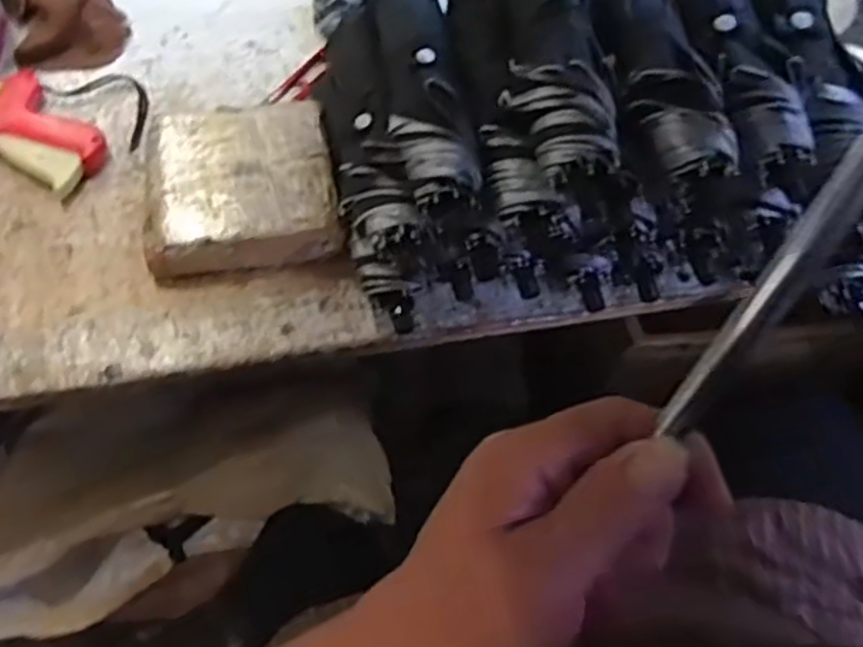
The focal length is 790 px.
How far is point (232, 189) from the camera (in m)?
0.571
